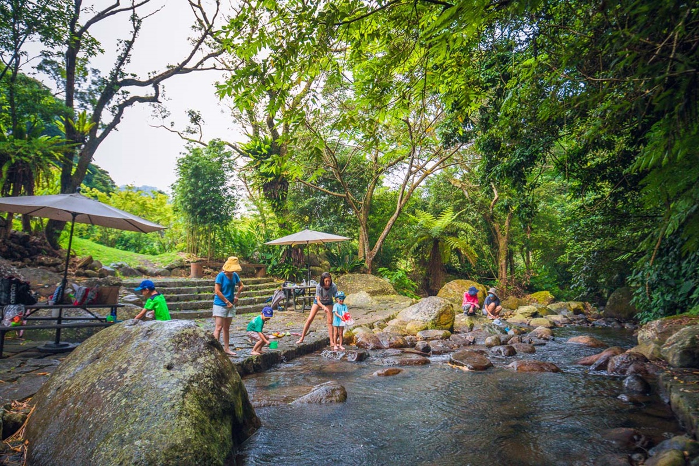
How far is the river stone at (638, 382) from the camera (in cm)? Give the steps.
Endpoints: (623, 381), (649, 386)
Actual size ≈ 37.5 cm
Apparent size = √((649 − 623)² + (386 − 381)²) = 26 px
Focal length ≈ 360 px
Distance = focal length × actual size ÷ apparent size = 360 × 37.5 ÷ 26 = 519.2 cm
